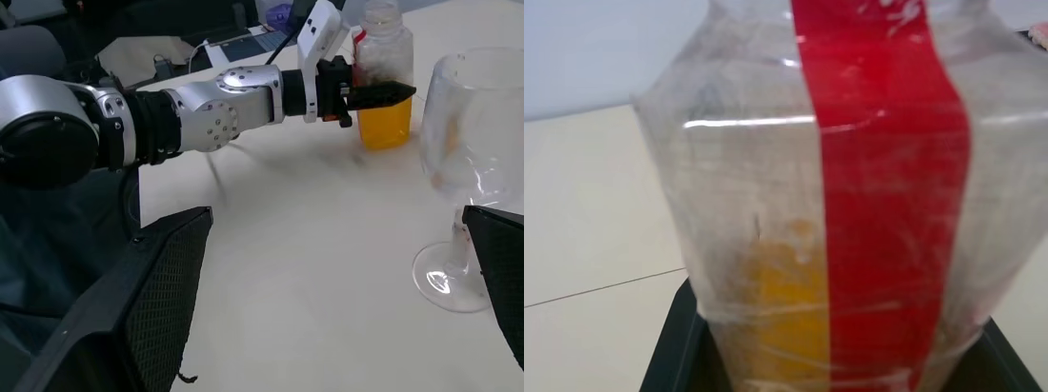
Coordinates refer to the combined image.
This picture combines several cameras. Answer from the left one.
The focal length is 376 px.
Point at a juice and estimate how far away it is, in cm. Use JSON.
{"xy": [386, 123], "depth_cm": 41.1}
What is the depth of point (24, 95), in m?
0.254
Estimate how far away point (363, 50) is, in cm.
36.1
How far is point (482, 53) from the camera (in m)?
0.197
